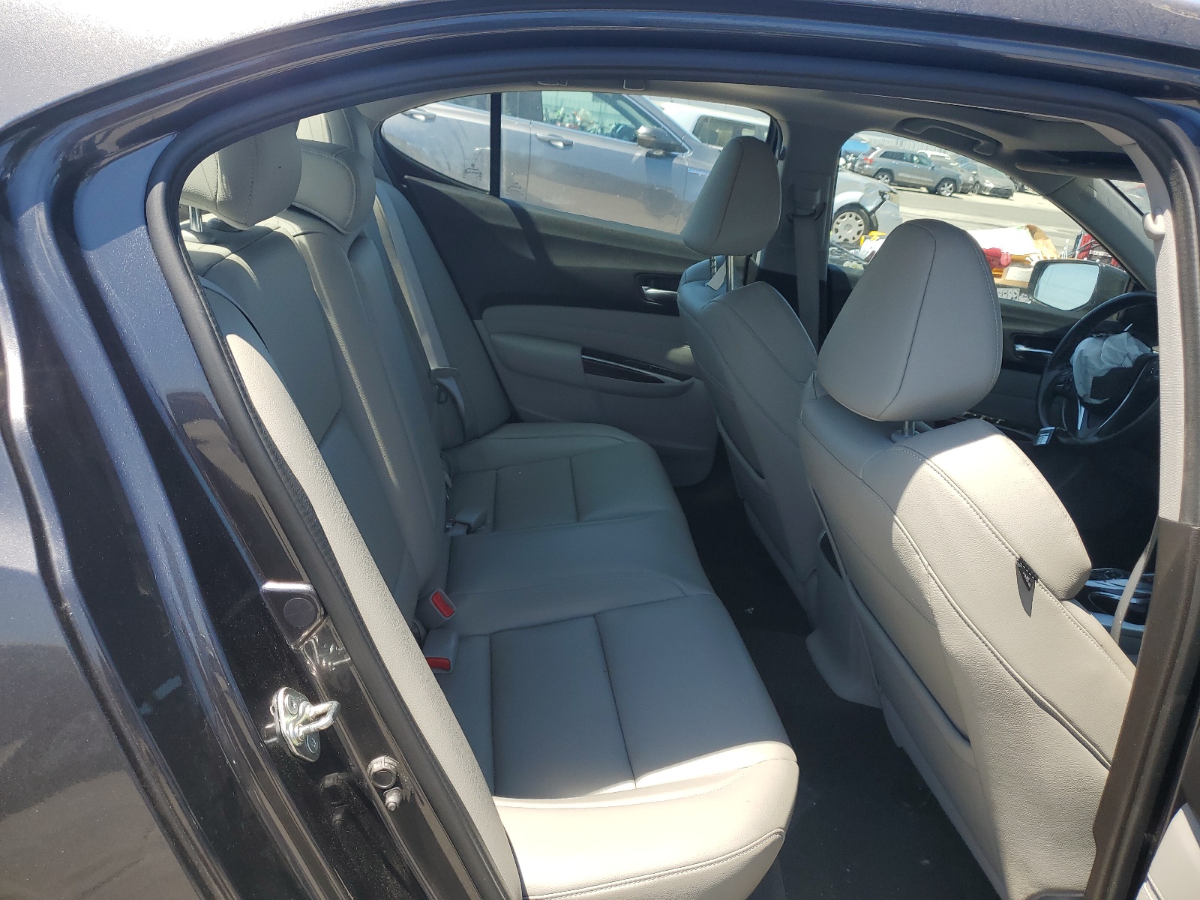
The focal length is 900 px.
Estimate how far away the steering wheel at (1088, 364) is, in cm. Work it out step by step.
Edges: (1107, 300), (1107, 443)
Actual size ≈ 31.3 cm
Apparent size = 443 - 300 = 143 px
Depth = focal length × actual size / apparent size = 900 × 31.3 / 143 = 197.0 cm
